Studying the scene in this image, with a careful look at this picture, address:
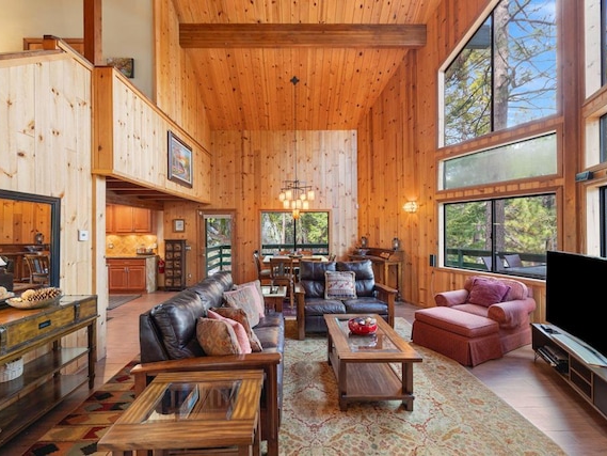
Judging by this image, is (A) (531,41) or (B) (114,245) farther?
(B) (114,245)

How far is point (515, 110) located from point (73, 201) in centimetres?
568

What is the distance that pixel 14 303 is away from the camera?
216cm

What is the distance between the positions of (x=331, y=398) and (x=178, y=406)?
1460 millimetres

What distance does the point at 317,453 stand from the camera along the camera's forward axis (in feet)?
6.37

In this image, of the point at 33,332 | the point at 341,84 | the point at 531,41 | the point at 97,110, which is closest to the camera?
the point at 33,332

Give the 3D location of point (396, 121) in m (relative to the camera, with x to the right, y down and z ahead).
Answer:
(2.01, -2.32, 6.49)

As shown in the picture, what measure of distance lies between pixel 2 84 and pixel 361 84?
242 inches

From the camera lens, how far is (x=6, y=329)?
1832 mm

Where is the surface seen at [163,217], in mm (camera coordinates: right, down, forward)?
(-3616, -274, 7497)

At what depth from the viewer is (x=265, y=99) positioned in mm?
6964

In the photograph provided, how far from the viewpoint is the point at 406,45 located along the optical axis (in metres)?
5.73

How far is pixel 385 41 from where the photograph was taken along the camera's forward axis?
5681 mm

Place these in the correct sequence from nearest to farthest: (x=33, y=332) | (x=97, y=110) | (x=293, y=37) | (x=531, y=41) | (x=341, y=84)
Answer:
1. (x=33, y=332)
2. (x=97, y=110)
3. (x=531, y=41)
4. (x=293, y=37)
5. (x=341, y=84)

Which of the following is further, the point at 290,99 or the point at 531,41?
the point at 290,99

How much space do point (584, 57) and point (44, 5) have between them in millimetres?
7621

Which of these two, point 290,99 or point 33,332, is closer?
point 33,332

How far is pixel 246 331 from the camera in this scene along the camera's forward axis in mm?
2286

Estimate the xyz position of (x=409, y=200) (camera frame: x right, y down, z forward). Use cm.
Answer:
(213, -56, 606)

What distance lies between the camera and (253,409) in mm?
1461

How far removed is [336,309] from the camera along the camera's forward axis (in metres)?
3.99

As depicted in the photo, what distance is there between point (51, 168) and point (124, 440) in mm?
2617

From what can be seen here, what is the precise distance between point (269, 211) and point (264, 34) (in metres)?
3.94
